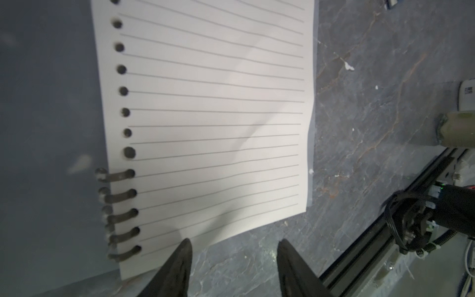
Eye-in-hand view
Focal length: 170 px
Alignment to the page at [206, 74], two components please: lateral and vertical. In centimeters, please. Leave out the unit. Positive means left and up.
(1.8, 8.0)
How far does the hand have to reach forward to get level with the page? In centimeters, please. Leave out the unit.
5.1
